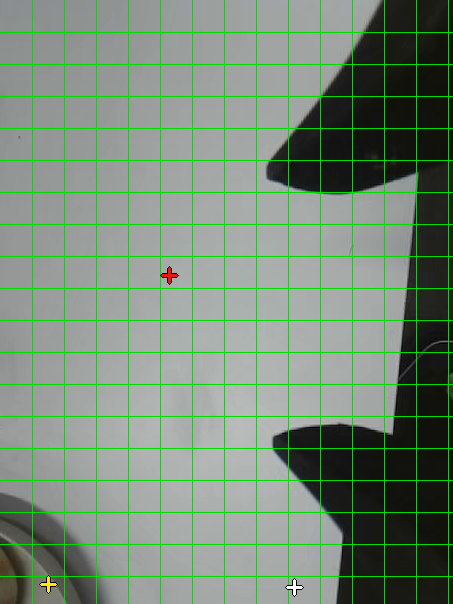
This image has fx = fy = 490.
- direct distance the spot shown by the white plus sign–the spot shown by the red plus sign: 22.7 centimeters
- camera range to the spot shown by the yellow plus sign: 36.2 centimeters
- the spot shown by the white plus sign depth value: 33.3 centimeters
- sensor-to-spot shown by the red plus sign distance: 34.5 centimeters
